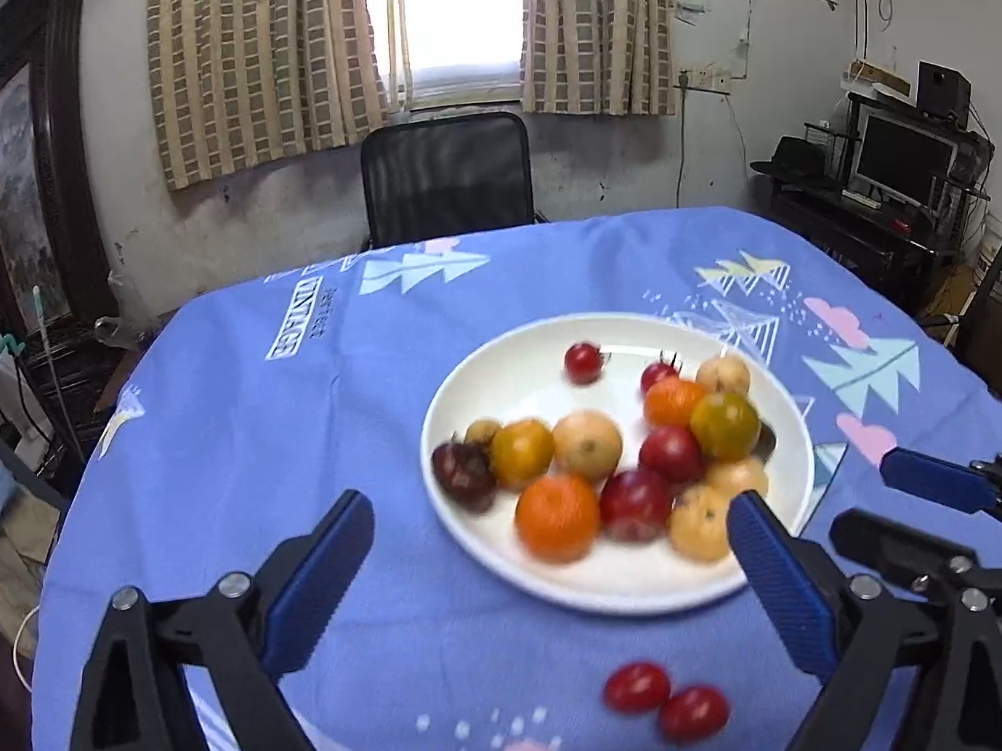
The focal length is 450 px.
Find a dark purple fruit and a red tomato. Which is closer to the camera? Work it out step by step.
Dark purple fruit: at (461, 470), depth ≈ 24.0 cm
Red tomato: at (639, 686), depth ≈ 15.9 cm
Compare the depths: 15.9 < 24.0
Closer: red tomato
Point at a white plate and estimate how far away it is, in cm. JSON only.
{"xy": [514, 378], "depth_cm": 34.4}
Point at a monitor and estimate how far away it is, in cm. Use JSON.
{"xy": [902, 158], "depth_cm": 112.5}
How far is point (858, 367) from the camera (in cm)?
36.5
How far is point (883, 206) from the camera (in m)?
1.08
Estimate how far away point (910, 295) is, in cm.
104.7
